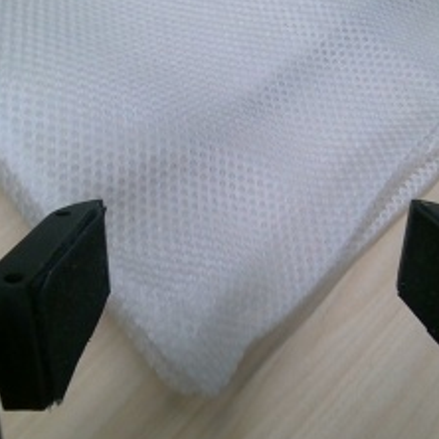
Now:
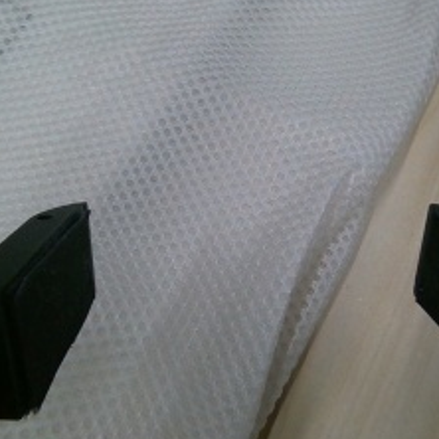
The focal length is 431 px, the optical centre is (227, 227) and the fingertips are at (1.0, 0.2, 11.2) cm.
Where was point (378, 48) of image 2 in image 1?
out of view
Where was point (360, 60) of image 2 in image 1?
out of view
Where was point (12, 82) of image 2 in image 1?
out of view
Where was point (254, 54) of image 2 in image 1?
[400, 21]
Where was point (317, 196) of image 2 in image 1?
[423, 125]
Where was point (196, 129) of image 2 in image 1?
[347, 56]
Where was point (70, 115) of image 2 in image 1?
[253, 19]
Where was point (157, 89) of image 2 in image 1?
[325, 21]
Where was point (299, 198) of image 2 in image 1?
[409, 125]
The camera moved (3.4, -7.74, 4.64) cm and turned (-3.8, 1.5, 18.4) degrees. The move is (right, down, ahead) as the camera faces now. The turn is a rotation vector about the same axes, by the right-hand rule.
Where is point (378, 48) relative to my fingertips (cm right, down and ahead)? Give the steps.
In image 1: out of view, so can't triangulate
Estimated depth ≈ 18.0 cm
Right of the camera ≈ 6.4 cm
Down from the camera ≈ -7.6 cm
Offset = (right, down, depth) - fingertips = (6.4, -7.6, 18.0) - (1.0, 0.2, 11.2) = (5.4, -7.8, 6.8) cm
Between the fingers? no
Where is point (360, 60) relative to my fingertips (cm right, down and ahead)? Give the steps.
In image 1: out of view, so can't triangulate
Estimated depth ≈ 17.8 cm
Right of the camera = (x - centre x) * depth / focal length = (360 - 227) * 17.8 / 431 = 5.5 cm
Down from the camera = (y - centre y) * depth / focal length = (60 - 227) * 17.8 / 431 = -6.9 cm
Offset = (right, down, depth) - fingertips = (5.5, -6.9, 17.8) - (1.0, 0.2, 11.2) = (4.5, -7.1, 6.6) cm
Between the fingers? no
